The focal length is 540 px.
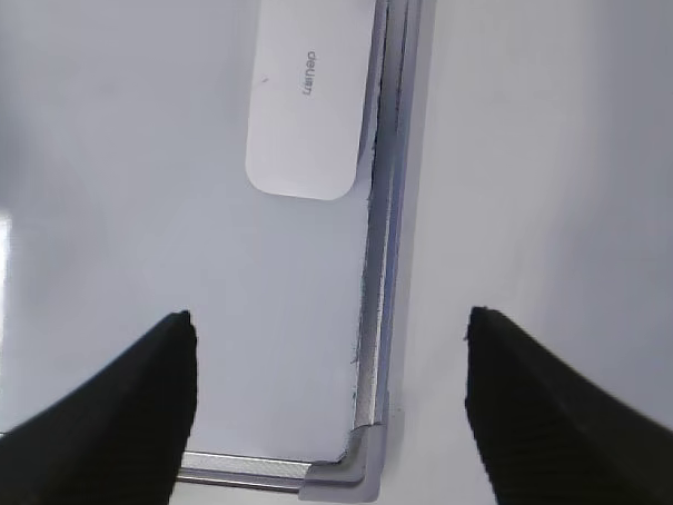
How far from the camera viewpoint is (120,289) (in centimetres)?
34.3

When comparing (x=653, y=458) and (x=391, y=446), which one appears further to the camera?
(x=391, y=446)

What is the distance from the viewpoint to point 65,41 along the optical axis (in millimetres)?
335

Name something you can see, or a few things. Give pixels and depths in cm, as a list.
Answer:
- eraser (308, 95): 29.9 cm

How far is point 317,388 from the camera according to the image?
34.1 centimetres

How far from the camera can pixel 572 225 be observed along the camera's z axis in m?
0.339

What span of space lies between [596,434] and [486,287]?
0.275 m

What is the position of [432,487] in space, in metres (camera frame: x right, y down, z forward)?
(0.060, 0.147, 0.351)

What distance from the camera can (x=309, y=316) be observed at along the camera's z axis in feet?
1.115

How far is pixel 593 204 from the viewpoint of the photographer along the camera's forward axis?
0.338 metres

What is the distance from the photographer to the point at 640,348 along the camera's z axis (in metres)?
0.343

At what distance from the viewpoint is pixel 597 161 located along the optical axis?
1.104ft

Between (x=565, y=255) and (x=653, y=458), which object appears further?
(x=565, y=255)

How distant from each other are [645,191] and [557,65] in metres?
0.095

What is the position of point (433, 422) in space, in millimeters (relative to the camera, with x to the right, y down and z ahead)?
(61, 106, 349)

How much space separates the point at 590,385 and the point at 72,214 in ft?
1.077

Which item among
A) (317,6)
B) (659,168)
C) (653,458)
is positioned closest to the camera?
(653,458)

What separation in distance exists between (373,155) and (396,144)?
0.052ft
